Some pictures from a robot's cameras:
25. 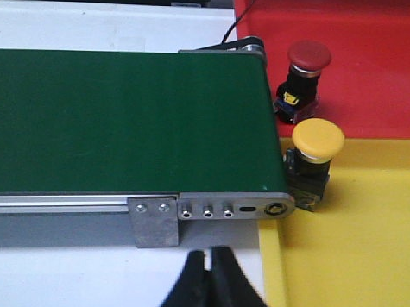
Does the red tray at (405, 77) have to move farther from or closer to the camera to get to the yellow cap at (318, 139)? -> closer
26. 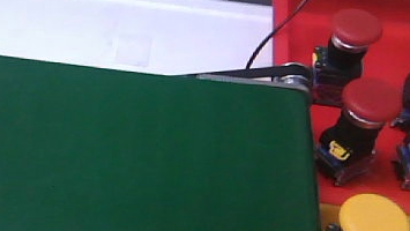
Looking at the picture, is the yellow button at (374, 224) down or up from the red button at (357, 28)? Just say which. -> down
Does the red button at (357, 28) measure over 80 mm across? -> nope
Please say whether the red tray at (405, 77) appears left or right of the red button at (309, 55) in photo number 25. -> right
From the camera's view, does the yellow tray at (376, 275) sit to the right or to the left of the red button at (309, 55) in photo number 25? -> right
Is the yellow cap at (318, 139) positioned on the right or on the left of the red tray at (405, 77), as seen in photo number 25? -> left
